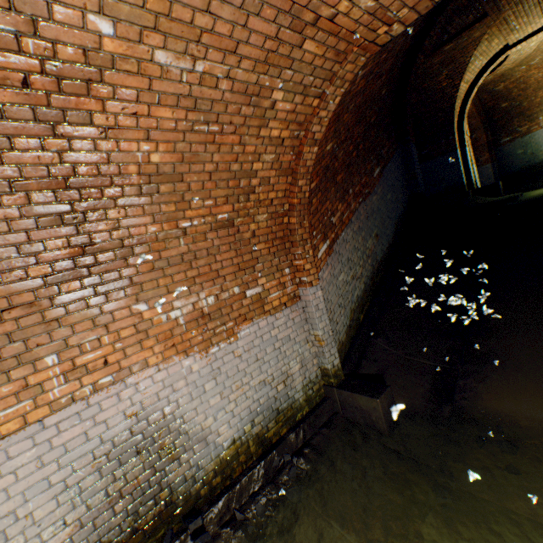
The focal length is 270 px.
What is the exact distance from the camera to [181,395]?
114 inches

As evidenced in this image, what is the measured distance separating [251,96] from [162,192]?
1224 mm

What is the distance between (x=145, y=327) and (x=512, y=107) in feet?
55.5

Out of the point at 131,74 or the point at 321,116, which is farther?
the point at 321,116

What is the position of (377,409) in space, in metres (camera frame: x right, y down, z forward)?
(1.40, 1.82, 3.58)

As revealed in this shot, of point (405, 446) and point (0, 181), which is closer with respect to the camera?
point (0, 181)

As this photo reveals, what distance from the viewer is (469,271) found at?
203 inches

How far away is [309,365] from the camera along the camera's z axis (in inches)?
163

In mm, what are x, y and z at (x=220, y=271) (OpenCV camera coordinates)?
(-620, 5, 3281)

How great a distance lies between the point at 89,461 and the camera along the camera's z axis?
236cm

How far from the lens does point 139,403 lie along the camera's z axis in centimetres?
265

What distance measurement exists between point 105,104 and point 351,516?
14.5ft

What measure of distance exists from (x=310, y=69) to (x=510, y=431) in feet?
14.9

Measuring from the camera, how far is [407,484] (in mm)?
3127

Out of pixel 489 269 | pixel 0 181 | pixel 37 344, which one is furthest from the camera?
pixel 489 269

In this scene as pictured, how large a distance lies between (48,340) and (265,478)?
2.84 m

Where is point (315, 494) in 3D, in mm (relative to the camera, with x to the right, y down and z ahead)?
(510, 2602, 3172)

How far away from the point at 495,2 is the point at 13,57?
9767mm

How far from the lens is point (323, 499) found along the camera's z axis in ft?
10.2

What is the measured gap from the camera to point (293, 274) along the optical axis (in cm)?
409

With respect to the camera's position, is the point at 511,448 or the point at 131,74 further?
the point at 511,448

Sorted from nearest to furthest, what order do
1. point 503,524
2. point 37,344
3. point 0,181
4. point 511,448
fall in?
point 0,181 < point 37,344 < point 503,524 < point 511,448

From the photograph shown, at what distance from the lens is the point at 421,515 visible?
288 centimetres
